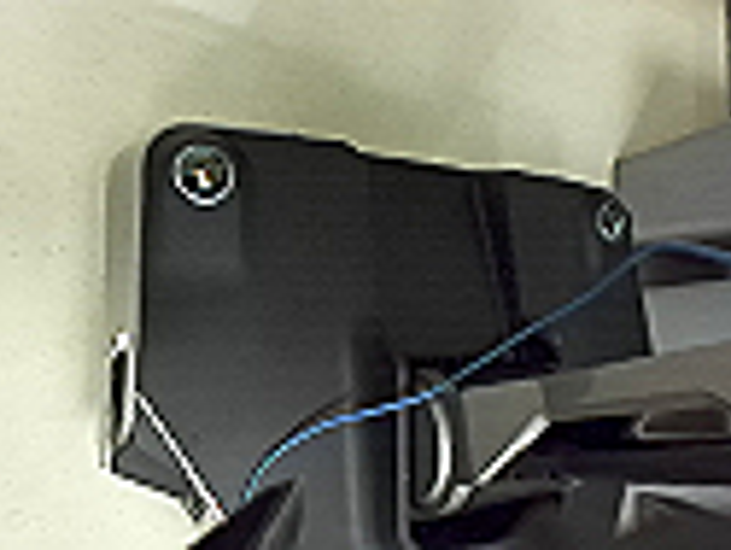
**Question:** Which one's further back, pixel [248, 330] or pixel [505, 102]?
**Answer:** pixel [505, 102]

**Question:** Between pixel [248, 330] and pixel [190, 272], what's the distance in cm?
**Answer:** 7 centimeters

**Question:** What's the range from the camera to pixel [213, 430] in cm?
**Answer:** 45 centimeters

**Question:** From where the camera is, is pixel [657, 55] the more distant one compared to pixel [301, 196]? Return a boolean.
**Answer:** true

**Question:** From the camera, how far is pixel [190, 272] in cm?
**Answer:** 47 centimeters

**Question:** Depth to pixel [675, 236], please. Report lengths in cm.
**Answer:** 100 centimeters

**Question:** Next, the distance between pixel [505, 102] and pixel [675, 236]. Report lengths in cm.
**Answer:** 41 centimeters

